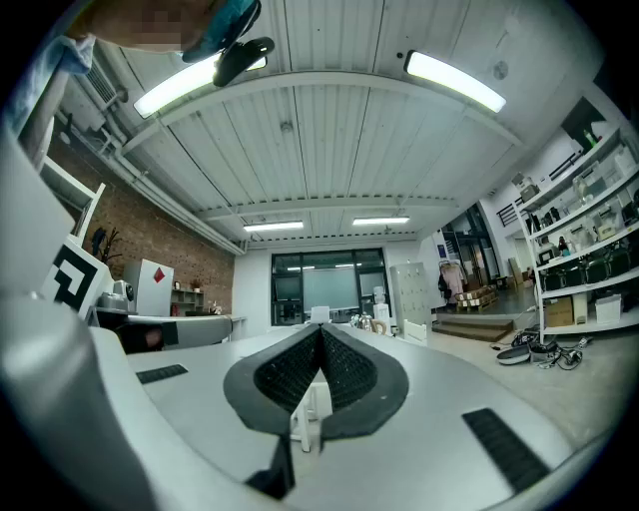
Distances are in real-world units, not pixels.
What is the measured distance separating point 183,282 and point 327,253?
12.450ft

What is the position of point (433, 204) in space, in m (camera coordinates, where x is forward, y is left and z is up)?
(2.640, -2.331, 0.957)

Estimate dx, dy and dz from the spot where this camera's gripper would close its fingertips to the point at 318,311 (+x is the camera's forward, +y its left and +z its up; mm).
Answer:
(3292, 75, -1403)

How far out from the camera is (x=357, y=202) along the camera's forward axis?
2.61 m

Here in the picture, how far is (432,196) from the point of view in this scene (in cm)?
260.7

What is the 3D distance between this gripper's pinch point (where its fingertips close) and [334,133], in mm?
1961

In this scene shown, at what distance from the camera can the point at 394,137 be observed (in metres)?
1.48

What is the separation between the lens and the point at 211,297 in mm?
2979

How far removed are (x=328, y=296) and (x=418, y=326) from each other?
3475 millimetres

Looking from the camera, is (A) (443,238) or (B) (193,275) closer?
(B) (193,275)

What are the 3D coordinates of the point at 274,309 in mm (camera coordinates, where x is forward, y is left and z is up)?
(4135, 1387, -1751)

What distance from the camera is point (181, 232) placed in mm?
2273

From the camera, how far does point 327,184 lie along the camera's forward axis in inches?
91.38

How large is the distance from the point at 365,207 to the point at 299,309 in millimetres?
3284

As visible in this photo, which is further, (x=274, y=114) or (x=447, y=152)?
(x=447, y=152)

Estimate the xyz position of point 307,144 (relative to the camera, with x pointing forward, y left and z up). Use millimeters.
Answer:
(1603, 175, 1283)

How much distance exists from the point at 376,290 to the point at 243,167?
12.454ft

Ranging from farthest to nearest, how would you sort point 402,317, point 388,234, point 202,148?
point 388,234 > point 402,317 > point 202,148

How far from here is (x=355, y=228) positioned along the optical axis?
3.96 m

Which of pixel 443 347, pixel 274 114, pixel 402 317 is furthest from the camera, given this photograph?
pixel 402 317

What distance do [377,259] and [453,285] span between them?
251.4 centimetres

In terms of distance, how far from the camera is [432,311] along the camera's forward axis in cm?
368.1

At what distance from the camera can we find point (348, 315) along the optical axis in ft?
13.50

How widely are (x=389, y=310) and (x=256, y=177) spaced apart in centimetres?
451.6

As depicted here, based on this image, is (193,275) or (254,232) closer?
(193,275)

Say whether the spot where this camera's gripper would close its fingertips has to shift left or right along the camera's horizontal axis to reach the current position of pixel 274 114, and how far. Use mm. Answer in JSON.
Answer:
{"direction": "left", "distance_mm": 482}

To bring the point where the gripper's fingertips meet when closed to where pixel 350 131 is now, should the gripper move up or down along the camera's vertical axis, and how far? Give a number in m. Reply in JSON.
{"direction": "up", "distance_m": 1.419}
